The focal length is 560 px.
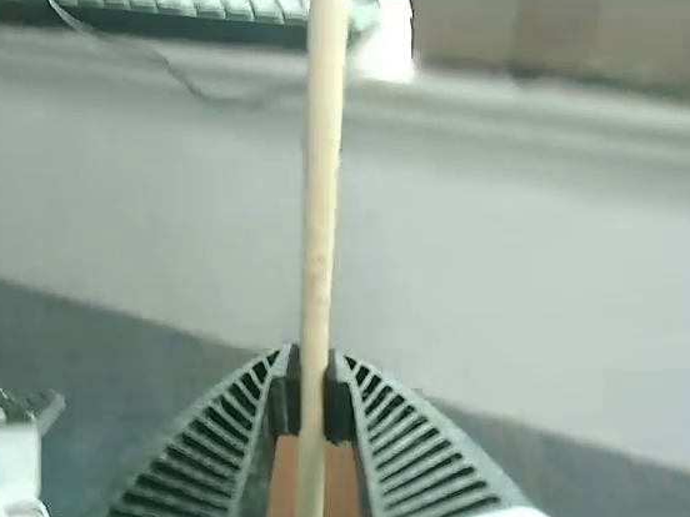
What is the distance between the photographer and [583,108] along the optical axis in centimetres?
33.1

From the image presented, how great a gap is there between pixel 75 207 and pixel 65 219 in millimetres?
22

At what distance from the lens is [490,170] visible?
375 millimetres

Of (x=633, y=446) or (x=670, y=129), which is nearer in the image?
(x=670, y=129)

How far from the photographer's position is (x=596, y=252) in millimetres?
376

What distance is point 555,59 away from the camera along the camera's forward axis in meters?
0.341

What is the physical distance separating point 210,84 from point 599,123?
28.7 centimetres

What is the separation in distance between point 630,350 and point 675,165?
0.456 ft

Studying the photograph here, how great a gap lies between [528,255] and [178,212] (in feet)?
1.014

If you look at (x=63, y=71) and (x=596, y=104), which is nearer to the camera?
(x=596, y=104)

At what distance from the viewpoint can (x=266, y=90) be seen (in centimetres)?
42.9

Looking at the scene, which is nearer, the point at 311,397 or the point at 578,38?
the point at 311,397

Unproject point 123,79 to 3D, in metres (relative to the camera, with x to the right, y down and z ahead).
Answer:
(-0.184, -0.149, 0.471)

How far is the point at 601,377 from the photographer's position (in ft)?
1.375

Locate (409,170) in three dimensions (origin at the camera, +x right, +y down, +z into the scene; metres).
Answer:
(0.046, -0.062, 0.396)

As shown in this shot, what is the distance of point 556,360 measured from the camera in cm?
42.6

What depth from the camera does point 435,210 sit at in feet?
1.326
